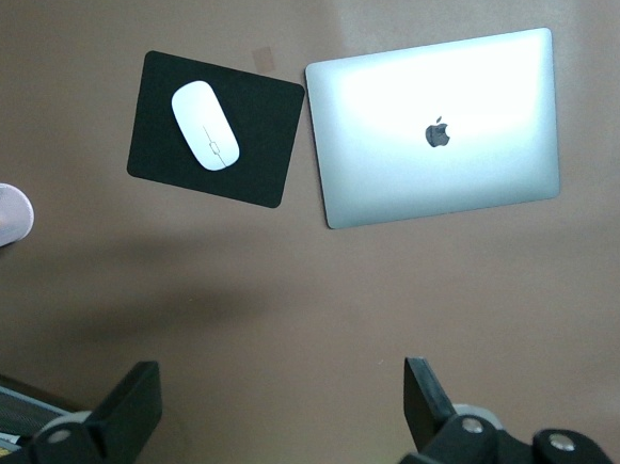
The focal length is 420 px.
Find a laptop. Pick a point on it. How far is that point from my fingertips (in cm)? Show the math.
Where the fingertips would meet: pixel (284, 368), depth ≈ 16.4 cm
Laptop: pixel (436, 128), depth ≈ 51.9 cm
Forward = object depth − fingertip depth = 51.9 − 16.4 = 35.5 cm
Right of the fingertips ≈ 16.9 cm
Down from the fingertips ≈ -16.8 cm
Distance = √(forward² + right² + down²) = √(35.5² + 16.9² + (-16.8)²) = 42.8 cm
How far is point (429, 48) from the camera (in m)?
0.504
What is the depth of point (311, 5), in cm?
50.2
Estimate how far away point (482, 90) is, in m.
0.511
